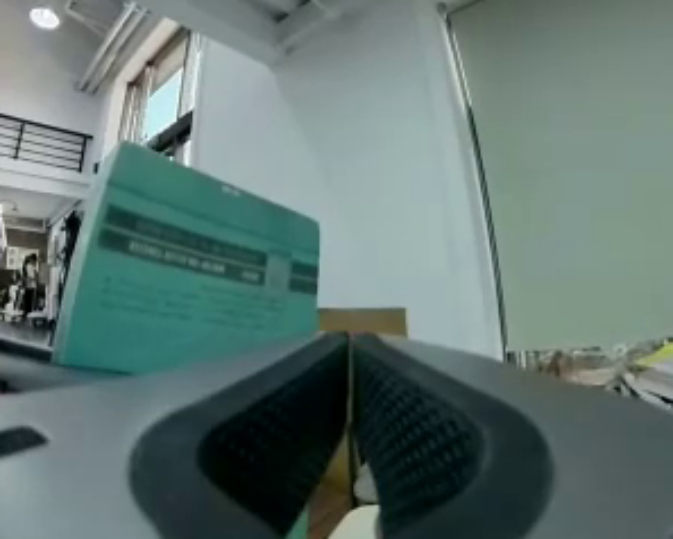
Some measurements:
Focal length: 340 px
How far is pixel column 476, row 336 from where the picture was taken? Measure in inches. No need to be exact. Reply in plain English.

The distance from the camera to pixel column 476, row 336 is 55 inches.

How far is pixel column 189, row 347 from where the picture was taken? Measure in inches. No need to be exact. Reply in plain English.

The distance from the camera to pixel column 189, row 347 is 8 inches.

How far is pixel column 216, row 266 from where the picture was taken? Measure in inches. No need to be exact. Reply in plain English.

The distance from the camera to pixel column 216, row 266 is 9 inches.

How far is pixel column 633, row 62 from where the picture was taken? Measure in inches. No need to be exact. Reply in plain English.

The distance from the camera to pixel column 633, row 62 is 40 inches.

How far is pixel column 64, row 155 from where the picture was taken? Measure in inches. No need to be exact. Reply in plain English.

The distance from the camera to pixel column 64, row 155 is 216 inches.

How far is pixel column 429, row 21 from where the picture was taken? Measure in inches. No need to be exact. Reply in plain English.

The distance from the camera to pixel column 429, row 21 is 56 inches.

